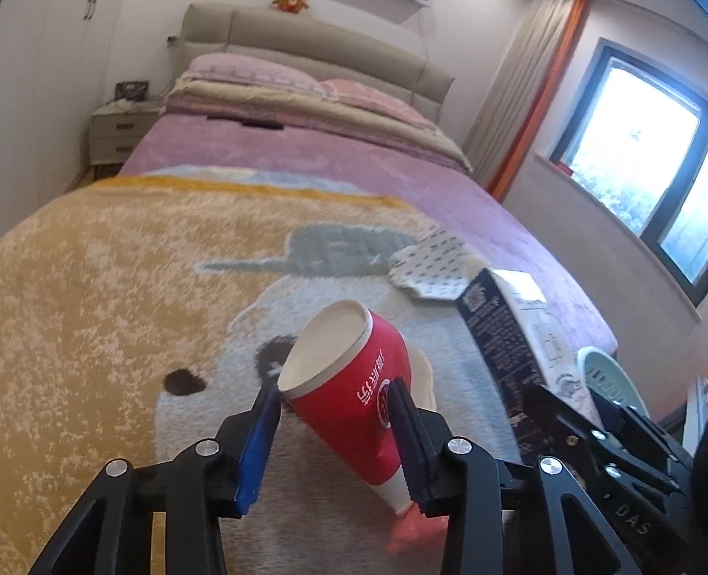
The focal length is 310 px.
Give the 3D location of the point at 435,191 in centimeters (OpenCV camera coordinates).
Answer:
(33.4, -39.7, 121.9)

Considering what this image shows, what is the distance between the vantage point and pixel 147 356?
0.446 ft

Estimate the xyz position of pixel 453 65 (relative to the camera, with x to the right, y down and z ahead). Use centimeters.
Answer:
(81.7, -180.5, 197.8)

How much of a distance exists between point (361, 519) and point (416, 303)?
16.3 centimetres

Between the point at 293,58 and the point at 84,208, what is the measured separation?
188.9cm

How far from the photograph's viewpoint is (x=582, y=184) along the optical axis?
172.1 centimetres

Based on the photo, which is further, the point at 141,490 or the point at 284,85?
the point at 284,85

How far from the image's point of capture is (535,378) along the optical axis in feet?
0.480

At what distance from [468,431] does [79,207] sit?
1.121 ft

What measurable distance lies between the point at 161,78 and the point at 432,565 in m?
2.384

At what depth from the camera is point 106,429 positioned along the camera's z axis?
3.94 inches

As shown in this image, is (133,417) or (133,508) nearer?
(133,508)

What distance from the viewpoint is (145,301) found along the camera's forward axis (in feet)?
0.513

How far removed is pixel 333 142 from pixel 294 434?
1.320 meters

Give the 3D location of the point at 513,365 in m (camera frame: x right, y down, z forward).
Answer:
(0.092, 0.043, 0.160)

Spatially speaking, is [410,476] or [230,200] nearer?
[410,476]

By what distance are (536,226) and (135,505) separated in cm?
243.7

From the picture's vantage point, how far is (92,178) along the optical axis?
1.347 meters

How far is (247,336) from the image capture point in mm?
170

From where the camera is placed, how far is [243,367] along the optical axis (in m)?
0.156

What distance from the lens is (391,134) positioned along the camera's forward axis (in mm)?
1495

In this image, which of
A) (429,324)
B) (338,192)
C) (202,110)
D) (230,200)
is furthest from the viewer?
(202,110)

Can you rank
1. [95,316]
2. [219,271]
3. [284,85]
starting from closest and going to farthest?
[95,316] < [219,271] < [284,85]
